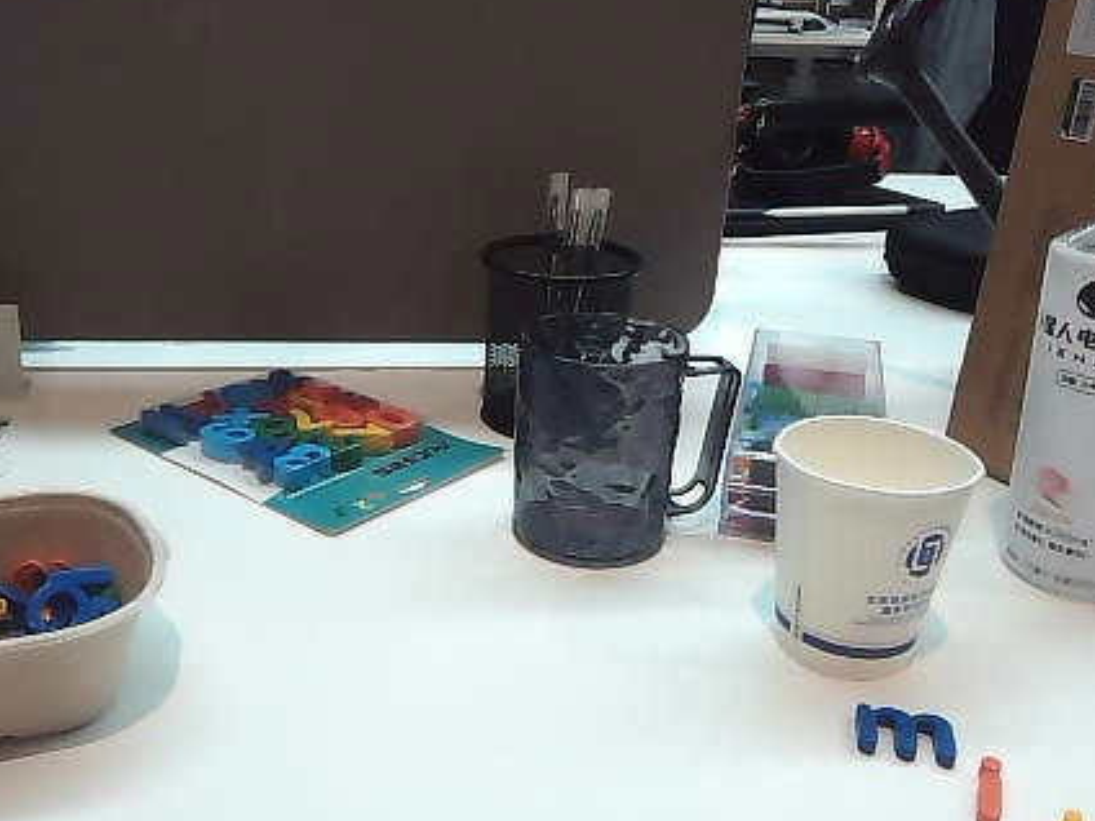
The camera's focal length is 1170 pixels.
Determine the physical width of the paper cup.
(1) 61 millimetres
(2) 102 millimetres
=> 1
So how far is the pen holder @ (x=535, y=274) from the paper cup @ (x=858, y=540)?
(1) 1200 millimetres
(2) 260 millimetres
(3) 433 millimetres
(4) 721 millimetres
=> 2
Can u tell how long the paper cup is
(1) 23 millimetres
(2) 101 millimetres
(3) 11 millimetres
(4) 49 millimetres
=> 2
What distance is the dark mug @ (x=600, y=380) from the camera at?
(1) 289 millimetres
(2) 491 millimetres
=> 2
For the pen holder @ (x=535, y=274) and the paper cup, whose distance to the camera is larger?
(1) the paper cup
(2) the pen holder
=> 2
